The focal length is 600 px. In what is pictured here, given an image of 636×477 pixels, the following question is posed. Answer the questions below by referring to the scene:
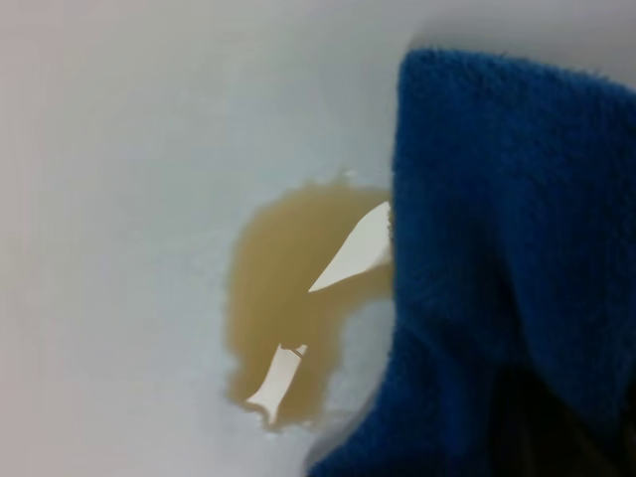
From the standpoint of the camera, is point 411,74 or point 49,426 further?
point 49,426

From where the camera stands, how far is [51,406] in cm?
14.1

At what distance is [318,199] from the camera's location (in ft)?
0.42

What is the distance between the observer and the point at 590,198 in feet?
0.37

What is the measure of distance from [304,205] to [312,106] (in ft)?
0.07

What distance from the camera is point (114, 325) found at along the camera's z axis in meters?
0.14

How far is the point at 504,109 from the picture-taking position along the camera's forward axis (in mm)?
117

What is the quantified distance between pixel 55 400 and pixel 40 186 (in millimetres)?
50

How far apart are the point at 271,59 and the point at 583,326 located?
0.08m

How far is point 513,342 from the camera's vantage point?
4.75 inches

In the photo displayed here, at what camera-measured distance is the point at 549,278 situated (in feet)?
0.38

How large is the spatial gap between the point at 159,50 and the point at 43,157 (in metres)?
0.03

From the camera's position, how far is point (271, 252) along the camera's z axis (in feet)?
0.43

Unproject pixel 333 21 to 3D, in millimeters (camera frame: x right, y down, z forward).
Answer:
(4, -44, 121)

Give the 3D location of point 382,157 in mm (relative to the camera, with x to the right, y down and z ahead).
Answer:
(14, -18, 124)

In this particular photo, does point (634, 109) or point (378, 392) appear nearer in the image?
point (634, 109)

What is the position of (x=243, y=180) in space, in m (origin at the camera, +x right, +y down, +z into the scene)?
(-0.014, -0.013, 0.127)

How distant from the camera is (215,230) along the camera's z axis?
0.426 ft

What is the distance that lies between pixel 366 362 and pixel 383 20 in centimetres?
7.2

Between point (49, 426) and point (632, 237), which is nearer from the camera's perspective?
point (632, 237)

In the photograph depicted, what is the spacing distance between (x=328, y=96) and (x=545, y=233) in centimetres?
5.0
